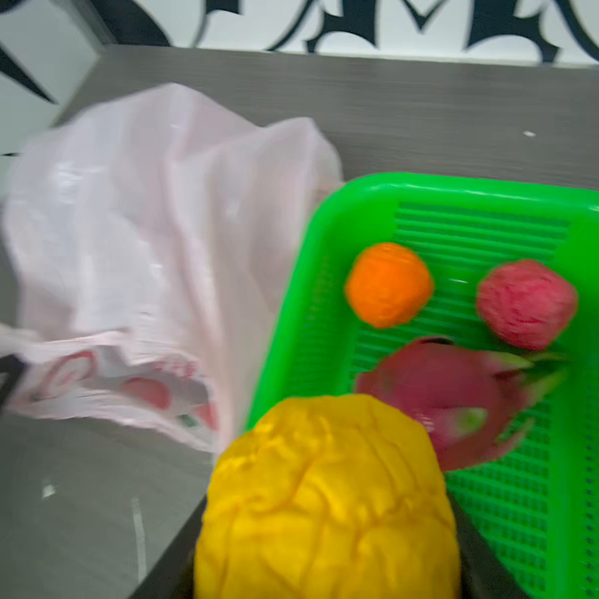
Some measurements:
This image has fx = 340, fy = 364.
- Let's figure out how wide the yellow-orange ball at 388,290 is.
- My estimate is 2.7 in.
- So which is further, the yellow-orange ball at 388,290 or the magenta dragon fruit at 461,390?
- Looks like the yellow-orange ball.
- Range to the red ball at 524,296?
- Approximately 10.3 in.
